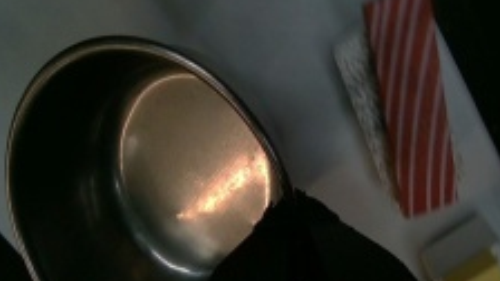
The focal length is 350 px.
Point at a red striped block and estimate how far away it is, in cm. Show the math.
Position in the image: (414, 97)
Opposite edges: (353, 109), (443, 93)
Apparent size = √((443 - 353)² + (109 - 93)²) = 91 px
Actual size ≈ 4.0 cm
Distance = focal length × actual size / apparent size = 350 × 4.0 / 91 = 15.4 cm
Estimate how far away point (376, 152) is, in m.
0.17
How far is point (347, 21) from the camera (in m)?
0.18
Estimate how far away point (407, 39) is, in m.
0.15
